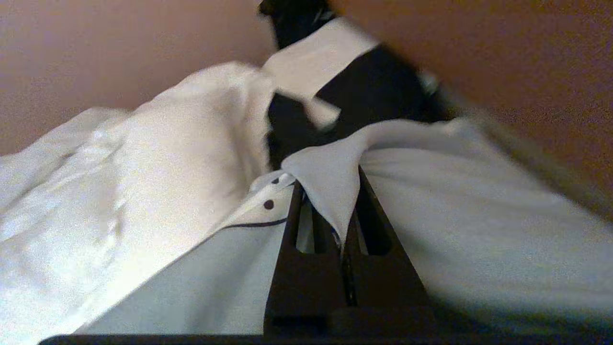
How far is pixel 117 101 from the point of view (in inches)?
76.76

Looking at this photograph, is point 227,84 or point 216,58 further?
point 216,58

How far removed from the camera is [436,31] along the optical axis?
650mm

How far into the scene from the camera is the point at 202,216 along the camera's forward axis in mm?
669

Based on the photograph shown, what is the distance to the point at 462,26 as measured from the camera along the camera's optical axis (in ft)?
1.837

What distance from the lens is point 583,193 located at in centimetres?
44.6

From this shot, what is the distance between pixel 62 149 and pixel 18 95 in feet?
2.994

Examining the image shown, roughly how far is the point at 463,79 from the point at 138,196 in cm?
77.0

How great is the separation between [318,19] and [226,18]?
2.295 ft

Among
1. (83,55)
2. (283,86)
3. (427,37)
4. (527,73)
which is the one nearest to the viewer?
(527,73)

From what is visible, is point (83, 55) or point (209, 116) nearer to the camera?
point (209, 116)

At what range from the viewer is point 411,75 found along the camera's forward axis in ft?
2.695

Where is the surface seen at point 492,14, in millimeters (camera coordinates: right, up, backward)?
(285, 248, -479)

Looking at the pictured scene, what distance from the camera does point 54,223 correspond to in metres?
0.803

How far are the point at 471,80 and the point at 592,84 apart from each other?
0.241 m

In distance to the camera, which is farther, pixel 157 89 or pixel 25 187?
pixel 157 89

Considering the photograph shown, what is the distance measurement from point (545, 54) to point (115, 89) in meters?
2.159

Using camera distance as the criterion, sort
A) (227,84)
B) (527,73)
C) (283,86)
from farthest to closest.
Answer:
1. (227,84)
2. (283,86)
3. (527,73)

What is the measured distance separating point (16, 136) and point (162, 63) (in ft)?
3.455

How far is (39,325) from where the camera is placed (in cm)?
73.7

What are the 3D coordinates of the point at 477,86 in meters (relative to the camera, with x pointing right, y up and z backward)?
(0.321, 0.166, -0.586)

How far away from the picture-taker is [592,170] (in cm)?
41.9

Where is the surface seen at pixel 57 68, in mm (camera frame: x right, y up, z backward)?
(-1453, 609, -1773)
